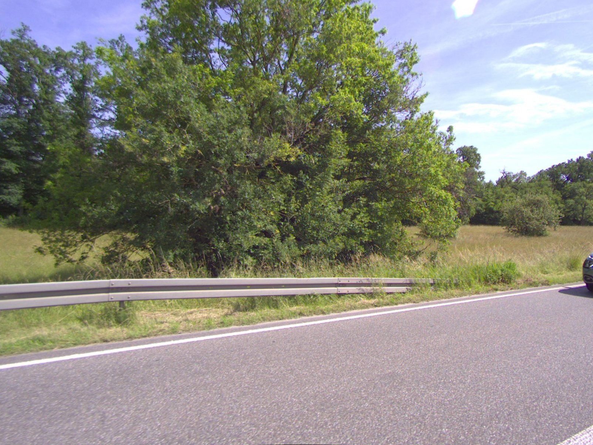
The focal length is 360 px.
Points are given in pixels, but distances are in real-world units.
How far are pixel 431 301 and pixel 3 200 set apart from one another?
168 ft

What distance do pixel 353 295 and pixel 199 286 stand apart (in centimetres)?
311

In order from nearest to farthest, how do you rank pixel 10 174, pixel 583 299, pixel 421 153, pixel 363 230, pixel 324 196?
pixel 583 299, pixel 324 196, pixel 363 230, pixel 421 153, pixel 10 174

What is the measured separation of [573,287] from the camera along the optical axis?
9.28 metres

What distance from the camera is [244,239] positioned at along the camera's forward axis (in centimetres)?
860

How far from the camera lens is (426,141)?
1324 centimetres

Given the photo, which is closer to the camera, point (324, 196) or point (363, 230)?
point (324, 196)

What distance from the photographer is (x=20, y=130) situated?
42.6 meters

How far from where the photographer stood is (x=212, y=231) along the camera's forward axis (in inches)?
427

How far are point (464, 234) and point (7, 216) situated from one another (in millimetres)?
51911

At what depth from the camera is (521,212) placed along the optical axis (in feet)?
146

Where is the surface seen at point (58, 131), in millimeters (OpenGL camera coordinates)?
(-27635, 10118, -43060)

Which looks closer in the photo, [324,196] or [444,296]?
[444,296]

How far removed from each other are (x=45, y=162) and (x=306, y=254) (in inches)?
1950

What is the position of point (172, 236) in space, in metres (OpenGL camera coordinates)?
(-3.10, -0.35, -9.26)

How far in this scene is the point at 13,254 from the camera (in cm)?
2293

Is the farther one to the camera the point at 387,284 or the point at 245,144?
the point at 245,144

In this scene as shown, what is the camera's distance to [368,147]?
47.0ft

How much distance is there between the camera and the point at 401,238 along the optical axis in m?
19.2

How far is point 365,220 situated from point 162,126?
332 inches

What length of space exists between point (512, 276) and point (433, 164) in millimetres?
4606

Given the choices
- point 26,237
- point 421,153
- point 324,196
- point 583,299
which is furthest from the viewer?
point 26,237

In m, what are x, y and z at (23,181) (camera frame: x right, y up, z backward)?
(-32.20, 4.67, -43.78)
